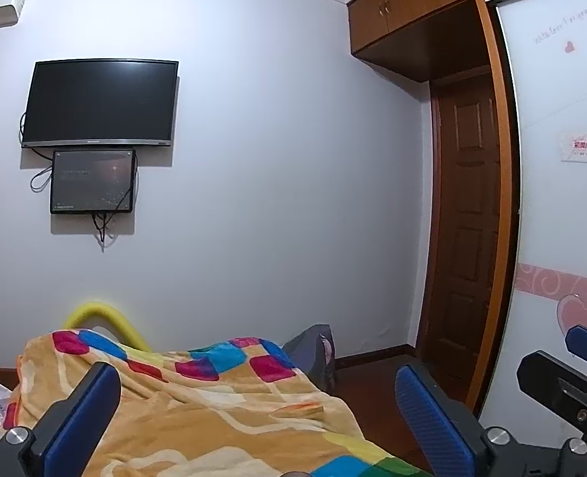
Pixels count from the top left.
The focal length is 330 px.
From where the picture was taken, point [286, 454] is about 0.46 m away.
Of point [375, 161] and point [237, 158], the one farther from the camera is point [375, 161].
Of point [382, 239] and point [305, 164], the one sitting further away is point [382, 239].
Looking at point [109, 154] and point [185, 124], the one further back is point [185, 124].
